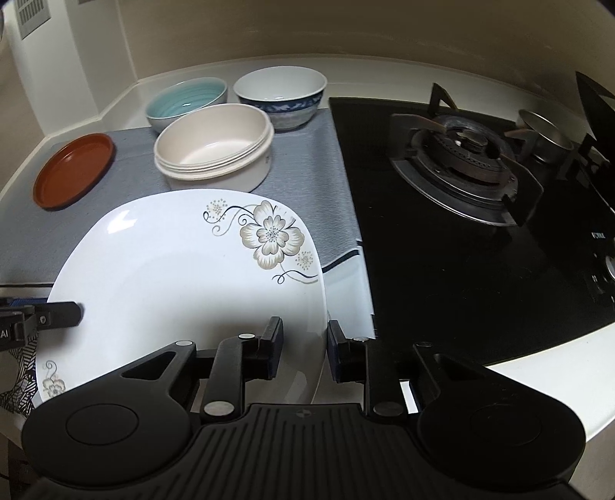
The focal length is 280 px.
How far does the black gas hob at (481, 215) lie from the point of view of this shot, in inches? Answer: approx. 10.1 in
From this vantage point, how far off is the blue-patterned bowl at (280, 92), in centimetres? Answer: approx. 36.2 cm
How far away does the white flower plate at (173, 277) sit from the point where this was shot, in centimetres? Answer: approx. 18.1 cm
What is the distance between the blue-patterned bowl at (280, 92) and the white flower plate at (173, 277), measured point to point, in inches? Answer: approx. 12.2 in
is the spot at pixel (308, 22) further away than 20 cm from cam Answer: yep
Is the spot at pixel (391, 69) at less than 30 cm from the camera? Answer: nope
